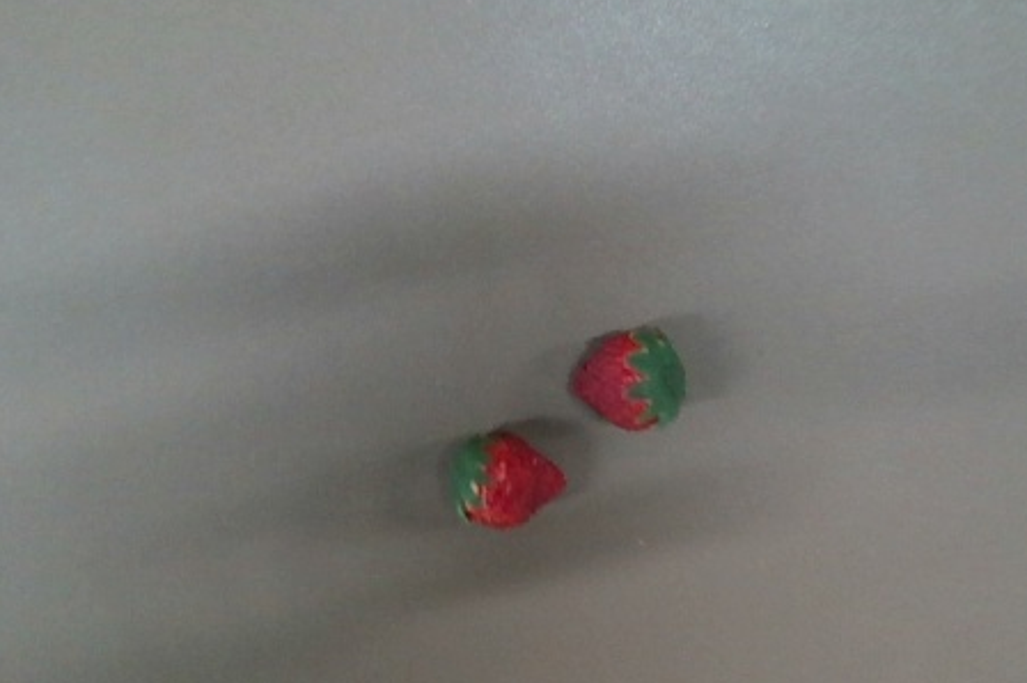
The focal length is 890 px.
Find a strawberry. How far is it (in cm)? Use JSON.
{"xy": [626, 379], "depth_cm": 28.1}
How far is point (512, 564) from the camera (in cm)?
32.5
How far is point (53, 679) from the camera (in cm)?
33.9
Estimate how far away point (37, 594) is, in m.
0.33
